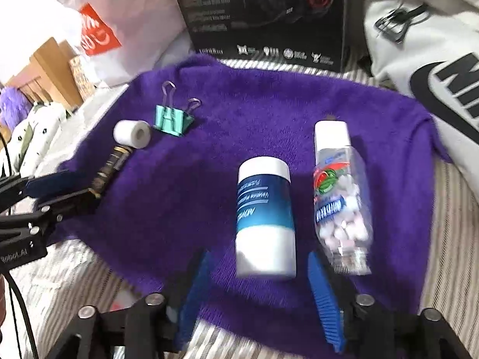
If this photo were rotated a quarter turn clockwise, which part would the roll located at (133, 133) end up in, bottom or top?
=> top
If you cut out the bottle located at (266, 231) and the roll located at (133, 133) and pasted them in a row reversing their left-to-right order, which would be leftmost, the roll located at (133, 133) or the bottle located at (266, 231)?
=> the bottle
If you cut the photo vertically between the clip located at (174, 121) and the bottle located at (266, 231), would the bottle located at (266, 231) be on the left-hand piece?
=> no
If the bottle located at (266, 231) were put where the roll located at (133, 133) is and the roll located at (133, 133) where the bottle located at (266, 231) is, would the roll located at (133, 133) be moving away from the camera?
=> no
